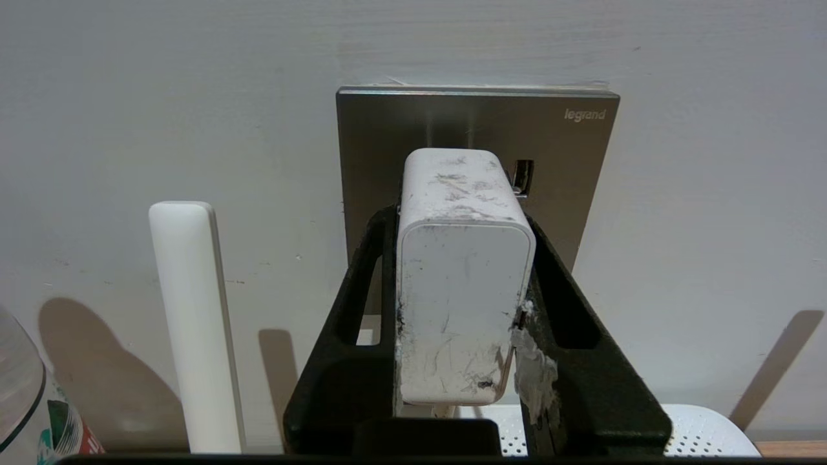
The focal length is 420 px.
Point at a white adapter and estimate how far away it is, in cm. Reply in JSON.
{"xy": [462, 285], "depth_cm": 9.5}
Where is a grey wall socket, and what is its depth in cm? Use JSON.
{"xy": [477, 123], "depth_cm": 13.4}
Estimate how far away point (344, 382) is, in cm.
7.2
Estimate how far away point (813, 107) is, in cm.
14.8
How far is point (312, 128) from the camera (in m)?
0.14
